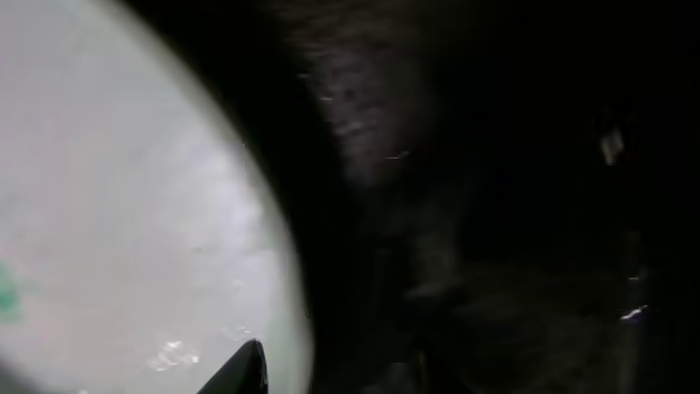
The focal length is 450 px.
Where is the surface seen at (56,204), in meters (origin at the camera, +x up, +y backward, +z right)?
(-0.002, -0.132, -0.091)

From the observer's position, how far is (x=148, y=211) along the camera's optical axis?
0.125 metres

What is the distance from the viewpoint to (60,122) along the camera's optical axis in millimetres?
119

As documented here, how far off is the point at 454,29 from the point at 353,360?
0.308 ft

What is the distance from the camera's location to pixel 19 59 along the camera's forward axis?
11.4 cm

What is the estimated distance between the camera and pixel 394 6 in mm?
91

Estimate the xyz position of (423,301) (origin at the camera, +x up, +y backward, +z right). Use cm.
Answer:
(-2.8, -11.8, 1.9)

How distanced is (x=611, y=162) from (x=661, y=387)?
0.062 meters

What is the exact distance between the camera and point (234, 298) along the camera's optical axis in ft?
0.432

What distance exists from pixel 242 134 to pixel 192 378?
0.093 m

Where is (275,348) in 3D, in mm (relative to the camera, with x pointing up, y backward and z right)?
(-47, -136, -23)

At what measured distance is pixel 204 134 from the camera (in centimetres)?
11.2

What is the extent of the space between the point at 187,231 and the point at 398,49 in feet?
0.251

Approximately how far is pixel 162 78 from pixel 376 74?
0.053 m

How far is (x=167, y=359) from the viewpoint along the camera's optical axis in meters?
0.149

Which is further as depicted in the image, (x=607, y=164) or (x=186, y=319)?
(x=186, y=319)

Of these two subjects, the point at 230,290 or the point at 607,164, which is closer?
the point at 607,164

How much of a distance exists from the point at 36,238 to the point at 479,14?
147 mm

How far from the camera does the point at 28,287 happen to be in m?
0.151

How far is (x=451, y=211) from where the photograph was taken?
0.106 m
